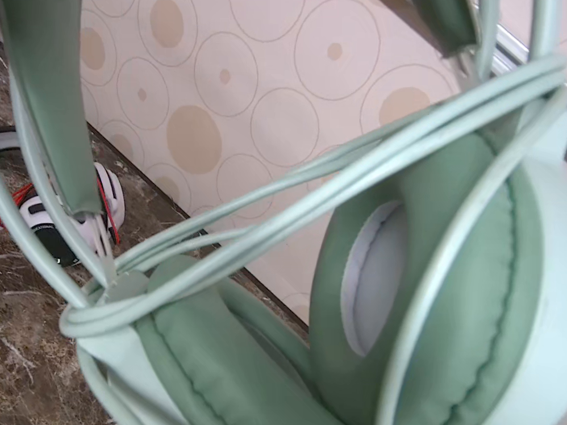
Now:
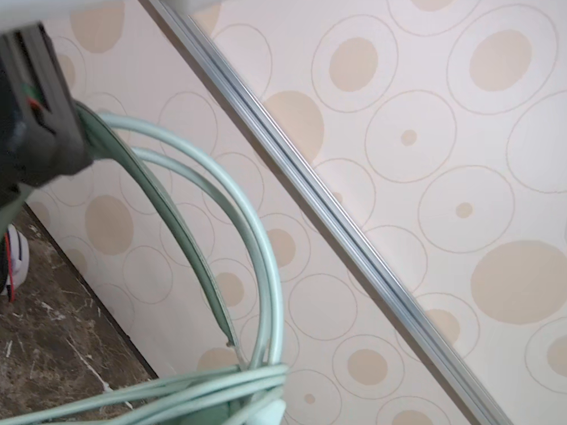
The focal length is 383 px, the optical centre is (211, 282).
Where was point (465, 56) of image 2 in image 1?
out of view
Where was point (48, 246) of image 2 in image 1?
[137, 180]
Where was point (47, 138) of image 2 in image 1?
moved
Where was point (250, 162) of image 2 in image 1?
[356, 6]
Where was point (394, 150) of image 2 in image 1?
out of view
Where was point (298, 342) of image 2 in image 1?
hidden
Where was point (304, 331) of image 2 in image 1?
hidden
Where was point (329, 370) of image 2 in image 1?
hidden
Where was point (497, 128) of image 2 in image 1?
out of view
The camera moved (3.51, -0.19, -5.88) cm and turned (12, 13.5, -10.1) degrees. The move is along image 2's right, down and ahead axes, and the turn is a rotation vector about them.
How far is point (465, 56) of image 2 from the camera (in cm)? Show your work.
In image 1: out of view, so can't triangulate
Estimated depth ~ 44.4 cm
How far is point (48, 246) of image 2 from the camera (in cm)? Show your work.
In image 1: (137, 180)
Lens distortion: small, but non-square pixels can throw off triangulation
Estimated depth ~ 69.8 cm
